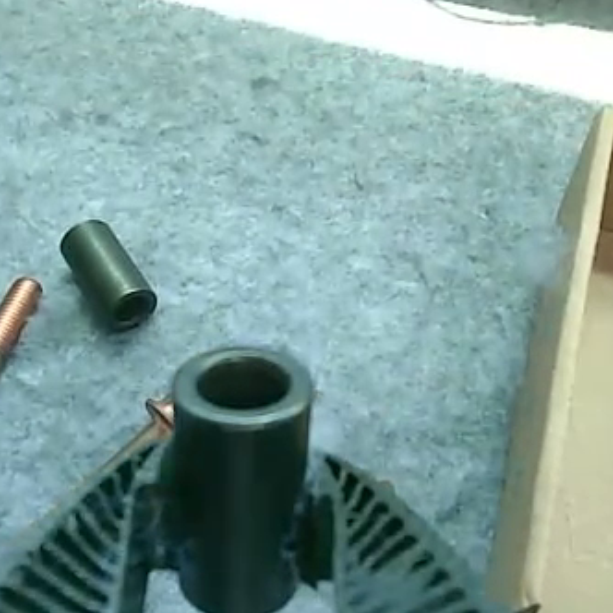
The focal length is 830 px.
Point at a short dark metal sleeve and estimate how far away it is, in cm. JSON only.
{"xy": [237, 453], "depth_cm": 10.6}
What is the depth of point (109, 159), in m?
0.302
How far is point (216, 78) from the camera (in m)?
0.329
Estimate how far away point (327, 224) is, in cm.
28.5
